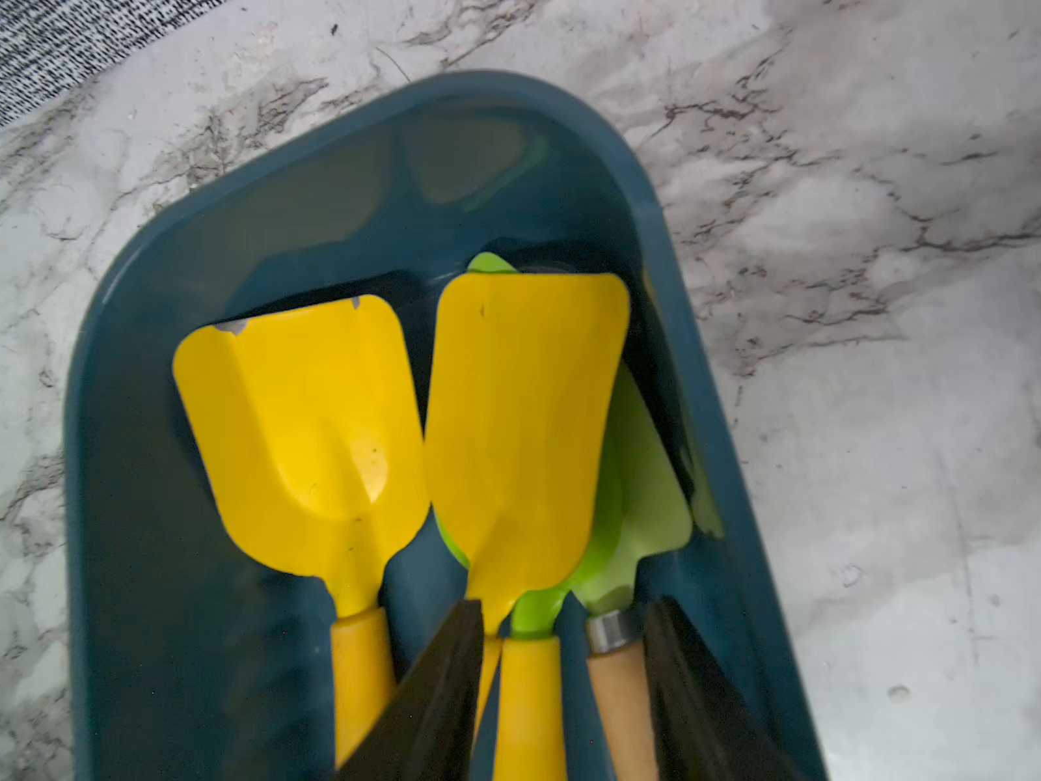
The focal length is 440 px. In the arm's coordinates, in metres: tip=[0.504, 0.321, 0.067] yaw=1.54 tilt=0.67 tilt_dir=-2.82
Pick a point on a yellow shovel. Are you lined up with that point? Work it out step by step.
Yellow shovel: at (522, 433)
Spot straight below the gripper: (593, 586)
Offset right in the picture ~ -0.015 m
Offset up in the picture ~ 0.040 m
Picture right, in the arm's axes = (cos(yaw), sin(yaw)) = (cos(1.54), sin(1.54)) = (0.031, 1.000)
Picture up, in the arm's axes = (-sin(yaw), cos(yaw)) = (-1.000, 0.031)
Move = offset right * picture right + offset up * picture up = -0.015 * (0.031, 1.000) + 0.040 * (-1.000, 0.031) = (-0.040, -0.014) m
Target = tip + move = (0.504, 0.321) + (-0.040, -0.014) = (0.464, 0.307) m
Length of the move = sqrt((-0.040)**2 + (-0.014)**2) = 0.042 m
Lined up (within 0.02 m)? 0.042 >= 0.02, so no
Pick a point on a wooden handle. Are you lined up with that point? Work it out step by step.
Wooden handle: at (620, 703)
Spot straight below the gripper: (593, 586)
Offset right in the picture ~ 0.008 m
Offset up in the picture ~ -0.027 m
Picture right, in the arm's axes = (cos(yaw), sin(yaw)) = (cos(1.54), sin(1.54)) = (0.031, 1.000)
Picture up, in the arm's axes = (-sin(yaw), cos(yaw)) = (-1.000, 0.031)
Move = offset right * picture right + offset up * picture up = 0.008 * (0.031, 1.000) + (-0.027) * (-1.000, 0.031) = (0.027, 0.007) m
Target = tip + move = (0.504, 0.321) + (0.027, 0.007) = (0.531, 0.328) m
Length of the move = sqrt(0.027**2 + 0.007**2) = 0.028 m
Lined up (within 0.02 m)? 0.028 >= 0.02, so no
